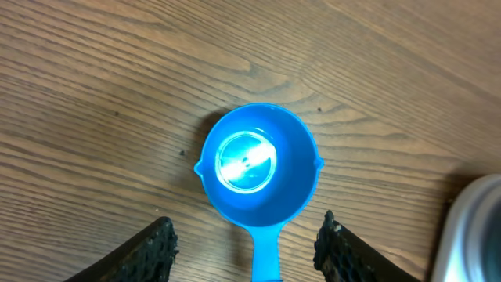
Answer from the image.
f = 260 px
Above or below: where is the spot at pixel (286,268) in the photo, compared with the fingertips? The spot at pixel (286,268) appears below the fingertips in the photo.
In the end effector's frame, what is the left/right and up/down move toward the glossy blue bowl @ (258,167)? Shift 7 millimeters right and 40 millimeters down.
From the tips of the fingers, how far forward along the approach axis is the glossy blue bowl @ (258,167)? Looks like 111 millimeters.
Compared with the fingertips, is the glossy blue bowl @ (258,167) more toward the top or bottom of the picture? The glossy blue bowl @ (258,167) is closer to the top edge than the fingertips.
